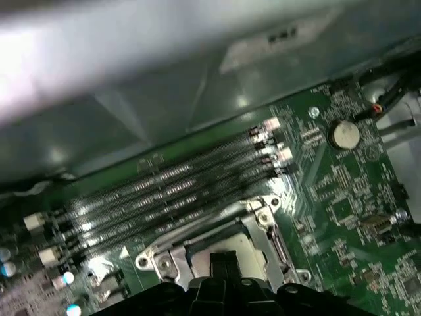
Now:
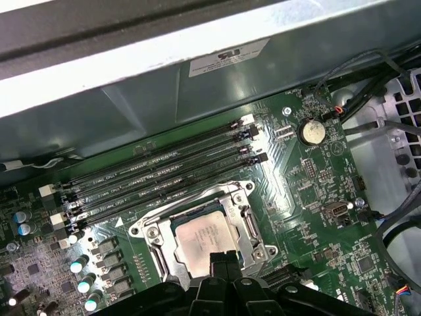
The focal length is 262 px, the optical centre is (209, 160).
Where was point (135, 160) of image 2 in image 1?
[139, 178]
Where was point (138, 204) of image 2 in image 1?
[146, 230]
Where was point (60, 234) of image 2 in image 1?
[52, 272]
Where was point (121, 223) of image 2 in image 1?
[126, 254]
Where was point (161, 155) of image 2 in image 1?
[170, 170]
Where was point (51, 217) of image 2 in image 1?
[41, 253]
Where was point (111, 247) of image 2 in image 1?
[115, 283]
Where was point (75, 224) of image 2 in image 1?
[71, 259]
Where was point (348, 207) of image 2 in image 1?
[392, 221]
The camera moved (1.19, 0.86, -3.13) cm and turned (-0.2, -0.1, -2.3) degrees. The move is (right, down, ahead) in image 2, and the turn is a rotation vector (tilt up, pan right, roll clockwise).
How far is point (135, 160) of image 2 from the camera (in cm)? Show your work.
Match in image 1: (139, 178)
Lens distortion: small
Without the rotation = (139, 178) rotated by (0.2, 0.1, 2.3) degrees = (139, 174)
Parallax in y = 174 - 160 = 14 px
Pixels from centre = 174 - 160 = 14 px
Depth = (focal length * move down - pixels from centre * move ahead) / parallax = (262 * 0.86 - 14 * (-3.13)) / 14 = (225.32 - (-43.82)) / 14 = 269.14 / 14 = 19.2 cm
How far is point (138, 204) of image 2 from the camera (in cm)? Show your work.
Match in image 1: (146, 230)
Lens distortion: small
Without the rotation = (146, 230) rotated by (0.2, 0.1, 2.3) degrees = (144, 226)
Parallax in y = 226 - 204 = 22 px
Pixels from centre = 226 - 160 = 66 px
Depth = (focal length * move down - pixels from centre * move ahead) / parallax = (262 * 0.86 - 66 * (-3.13)) / 22 = (225.32 - (-206.58)) / 22 = 431.9 / 22 = 19.6 cm
